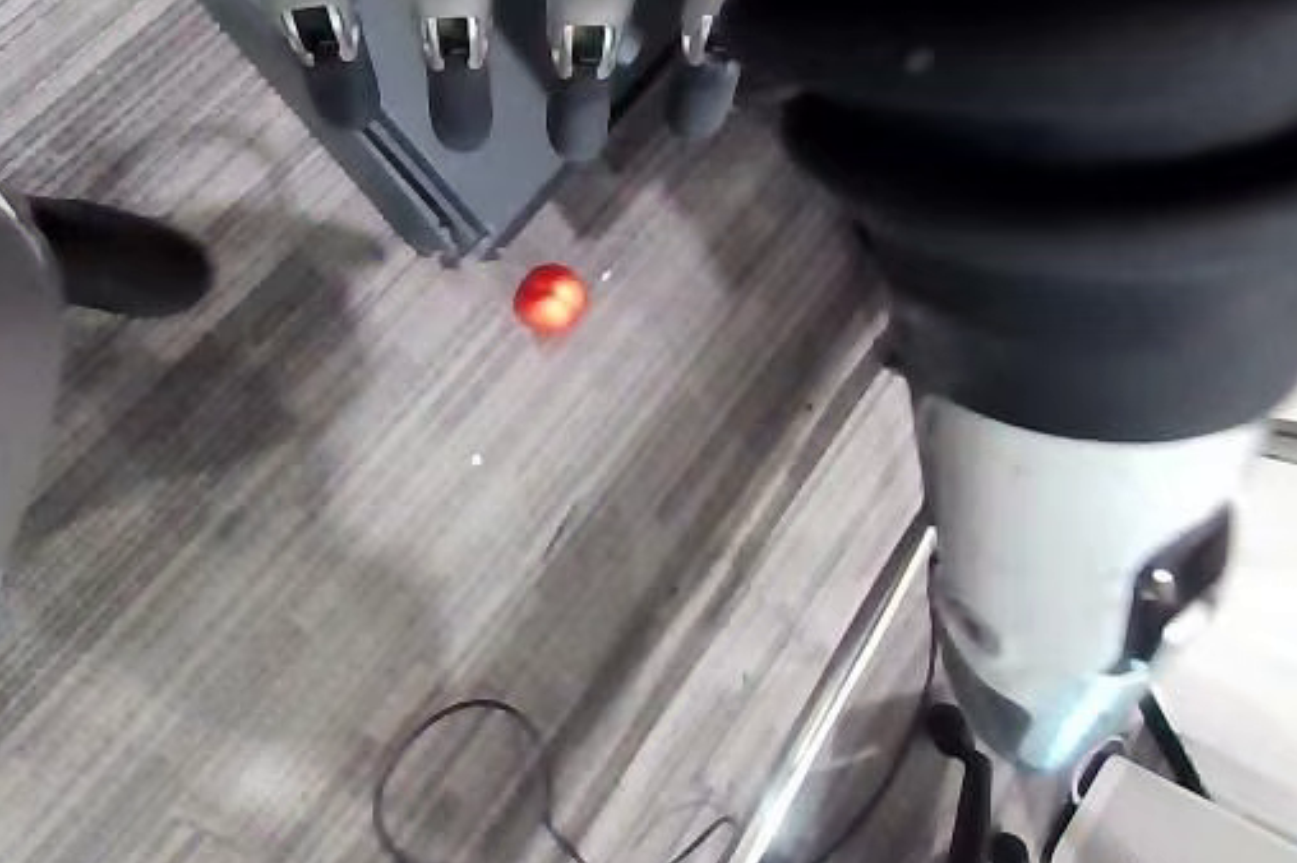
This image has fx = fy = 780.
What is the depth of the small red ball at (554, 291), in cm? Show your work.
Real size ≈ 5.8 cm
Opposite edges: (536, 329), (567, 268)
Apparent size = √((567 - 536)² + (329 - 268)²) = 68 px
Distance from the camera = focal length × real size / apparent size = 780 × 5.8 / 68 = 66.5 cm
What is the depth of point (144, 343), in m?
0.56
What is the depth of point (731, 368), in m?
0.80
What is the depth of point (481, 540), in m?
0.69
